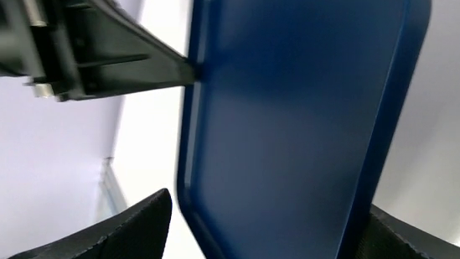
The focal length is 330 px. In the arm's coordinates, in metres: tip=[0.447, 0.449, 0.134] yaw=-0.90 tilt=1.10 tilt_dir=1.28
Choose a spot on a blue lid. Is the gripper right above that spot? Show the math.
Blue lid: pixel (307, 40)
Spot straight below the gripper: (296, 189)
Offset right in the picture ≈ 0.010 m
Offset up in the picture ≈ 0.071 m
Picture right, in the arm's axes = (cos(yaw), sin(yaw)) = (cos(-0.90), sin(-0.90)) = (0.622, -0.783)
Picture up, in the arm's axes = (-sin(yaw), cos(yaw)) = (0.783, 0.622)
Move = offset right × picture right + offset up × picture up = 0.010 × (0.622, -0.783) + 0.071 × (0.783, 0.622) = (0.062, 0.036) m
Target = tip + move = (0.447, 0.449) + (0.062, 0.036) = (0.509, 0.485) m
Length of the move = √(0.062² + 0.036²) = 0.072 m
Lined up (within 0.02 m)? 0.072 ≥ 0.02, so no
